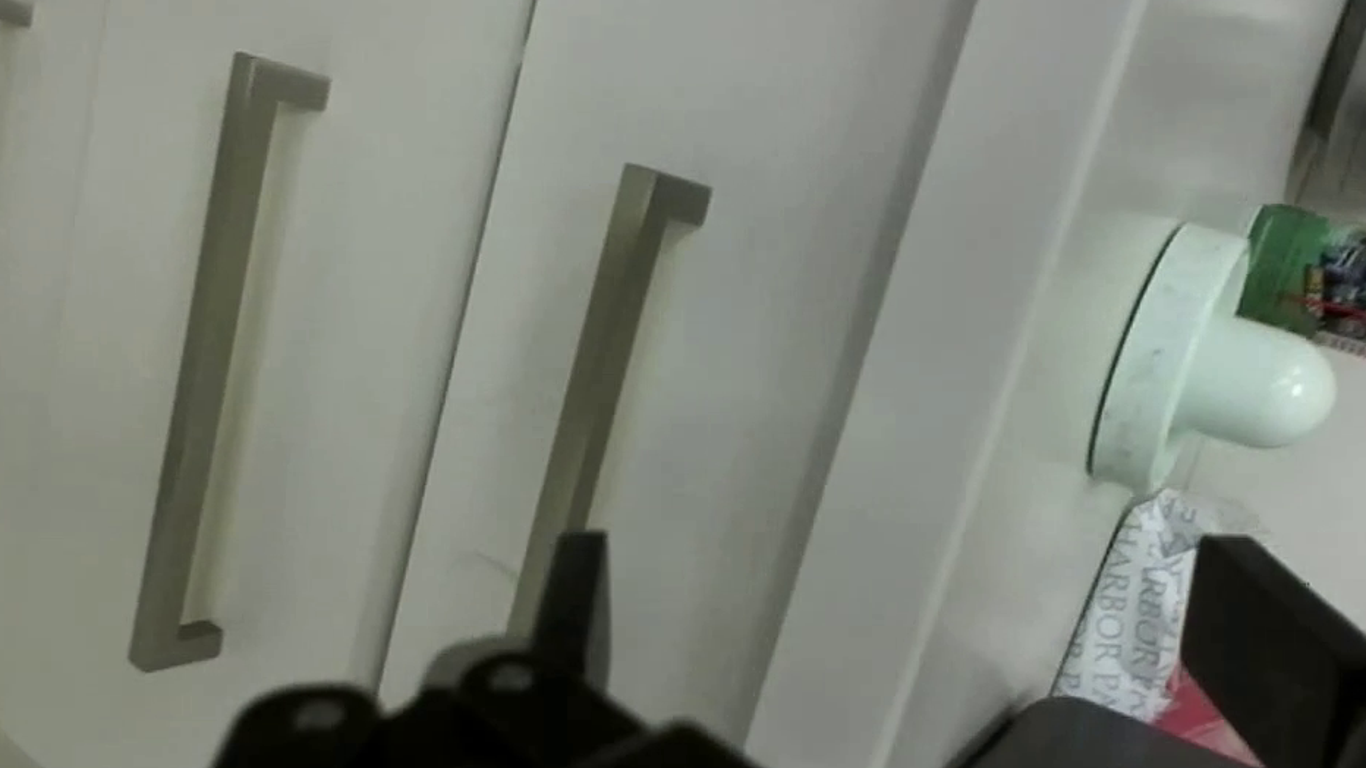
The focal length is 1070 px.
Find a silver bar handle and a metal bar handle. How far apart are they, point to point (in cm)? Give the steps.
Silver bar handle: pixel (173, 642), depth ≈ 45.1 cm
Metal bar handle: pixel (661, 198), depth ≈ 32.0 cm
Difference across the image ≈ 26.0 cm
Depth difference = 45.1 − 32.0 = 13.1 cm
Straight-line distance = √(difference across the image² + depth difference²) = √(26.0² + 13.1²) = 29.1 cm
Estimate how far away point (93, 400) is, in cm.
51.5
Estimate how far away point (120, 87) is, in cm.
50.4
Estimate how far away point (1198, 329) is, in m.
0.360
